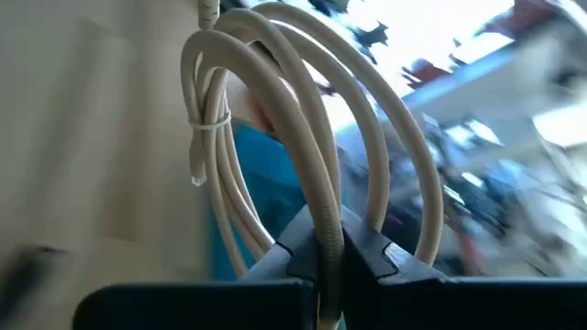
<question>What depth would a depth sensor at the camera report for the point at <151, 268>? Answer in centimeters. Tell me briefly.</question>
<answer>The camera is 26.6 cm from the point at <151, 268>.</answer>
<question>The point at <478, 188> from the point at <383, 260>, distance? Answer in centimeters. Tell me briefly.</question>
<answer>They're about 346.8 cm apart.</answer>
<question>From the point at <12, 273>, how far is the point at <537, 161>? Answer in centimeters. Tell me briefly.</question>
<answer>About 358.9 cm apart.</answer>
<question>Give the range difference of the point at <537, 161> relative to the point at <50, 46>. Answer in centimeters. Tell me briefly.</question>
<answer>253.2 cm.</answer>
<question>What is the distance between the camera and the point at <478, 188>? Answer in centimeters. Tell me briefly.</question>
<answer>About 301.1 cm from the camera.</answer>
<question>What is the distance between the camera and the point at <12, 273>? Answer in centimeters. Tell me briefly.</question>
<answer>The camera is 18.9 cm from the point at <12, 273>.</answer>
